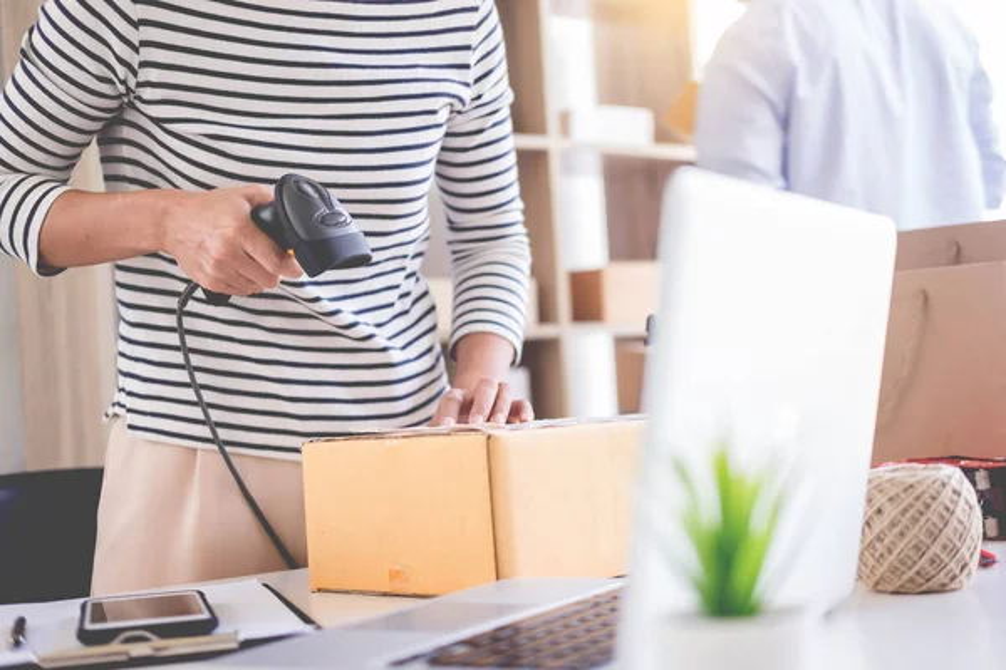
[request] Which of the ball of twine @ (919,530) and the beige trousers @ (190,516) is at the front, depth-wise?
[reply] The ball of twine.
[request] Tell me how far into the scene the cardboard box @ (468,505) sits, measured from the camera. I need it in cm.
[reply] About 127 cm.
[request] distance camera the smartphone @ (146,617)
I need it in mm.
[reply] About 1123 mm.
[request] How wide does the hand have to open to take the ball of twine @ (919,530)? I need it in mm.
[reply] About 88 mm.
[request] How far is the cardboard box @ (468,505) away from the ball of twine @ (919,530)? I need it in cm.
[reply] About 31 cm.
